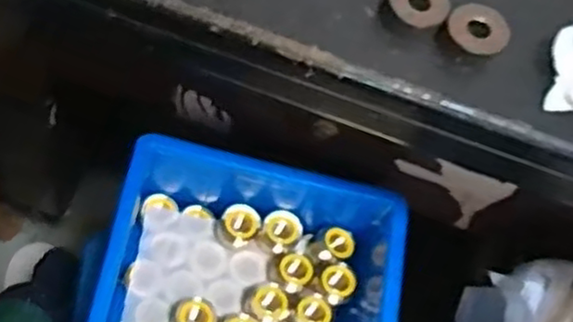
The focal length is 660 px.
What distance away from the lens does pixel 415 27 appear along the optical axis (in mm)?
491

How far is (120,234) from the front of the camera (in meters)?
0.569

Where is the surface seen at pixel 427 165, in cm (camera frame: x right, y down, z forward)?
(12.4, 0.7, 66.9)

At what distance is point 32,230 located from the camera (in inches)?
42.53

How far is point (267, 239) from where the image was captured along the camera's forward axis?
683 millimetres

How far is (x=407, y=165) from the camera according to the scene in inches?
26.54

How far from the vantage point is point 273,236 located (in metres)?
0.684

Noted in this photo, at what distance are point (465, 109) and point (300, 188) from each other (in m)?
0.249

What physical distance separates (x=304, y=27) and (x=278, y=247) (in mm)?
280

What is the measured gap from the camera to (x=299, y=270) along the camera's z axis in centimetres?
66.7

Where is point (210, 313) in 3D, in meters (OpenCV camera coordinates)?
(-0.071, 0.144, 0.620)

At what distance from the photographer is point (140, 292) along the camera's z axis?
639 millimetres

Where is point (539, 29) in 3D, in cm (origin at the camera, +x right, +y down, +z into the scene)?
(16.3, -8.6, 52.1)

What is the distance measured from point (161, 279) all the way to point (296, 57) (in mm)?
288

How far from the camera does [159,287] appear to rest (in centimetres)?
64.6
